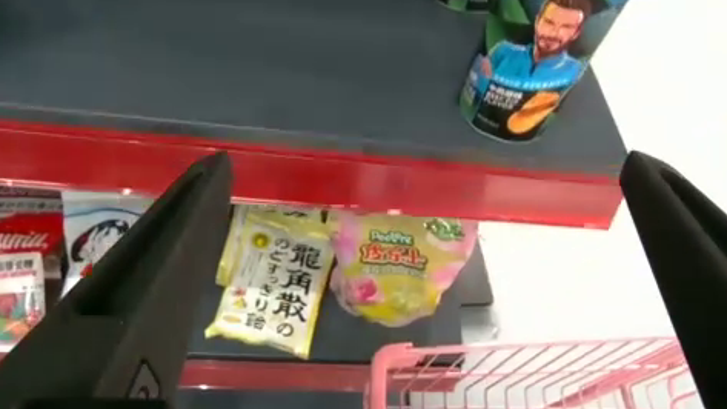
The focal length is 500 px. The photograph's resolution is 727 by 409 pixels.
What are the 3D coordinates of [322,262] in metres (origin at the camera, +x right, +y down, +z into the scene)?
(-0.058, 0.078, 0.689)

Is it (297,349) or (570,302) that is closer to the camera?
(297,349)

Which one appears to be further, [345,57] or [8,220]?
[8,220]

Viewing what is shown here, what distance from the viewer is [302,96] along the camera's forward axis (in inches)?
12.77

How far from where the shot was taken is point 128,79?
0.32m

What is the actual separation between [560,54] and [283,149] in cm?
16.4

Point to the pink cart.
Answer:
[618, 394]

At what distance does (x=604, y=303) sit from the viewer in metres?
1.34

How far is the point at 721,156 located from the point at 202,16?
1.97 meters

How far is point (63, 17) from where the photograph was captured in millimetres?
348

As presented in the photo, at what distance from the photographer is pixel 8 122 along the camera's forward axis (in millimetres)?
297

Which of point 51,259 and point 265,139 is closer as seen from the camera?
point 265,139

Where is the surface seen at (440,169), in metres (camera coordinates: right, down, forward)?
(0.045, -0.020, 0.305)

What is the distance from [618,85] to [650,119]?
18.6 centimetres

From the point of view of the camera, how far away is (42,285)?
2.063 ft

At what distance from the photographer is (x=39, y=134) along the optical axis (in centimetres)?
29.1

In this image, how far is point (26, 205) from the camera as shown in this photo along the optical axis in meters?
0.68

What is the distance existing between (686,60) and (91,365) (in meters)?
2.52
